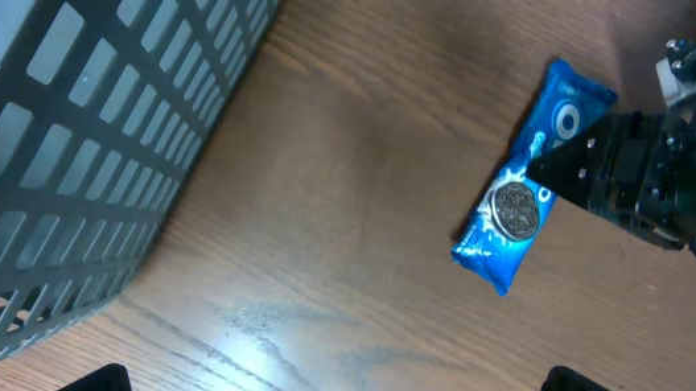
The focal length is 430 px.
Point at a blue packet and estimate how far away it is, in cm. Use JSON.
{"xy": [510, 213], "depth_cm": 34.4}
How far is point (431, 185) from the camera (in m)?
0.37
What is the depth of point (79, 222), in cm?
21.2
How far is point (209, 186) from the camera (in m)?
0.36
